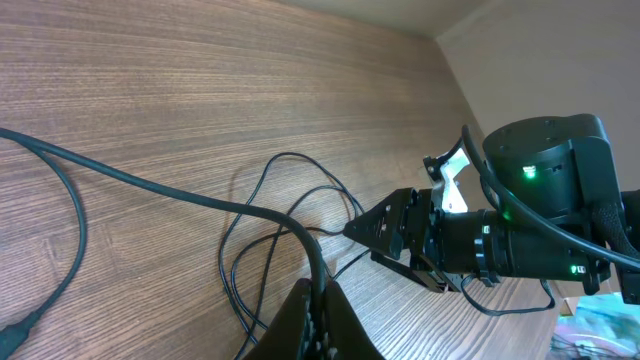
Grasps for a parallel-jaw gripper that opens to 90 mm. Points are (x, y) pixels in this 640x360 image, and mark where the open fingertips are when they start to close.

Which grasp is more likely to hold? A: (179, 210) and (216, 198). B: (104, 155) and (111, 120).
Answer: A

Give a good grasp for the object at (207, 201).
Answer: [[124, 197], [143, 169]]

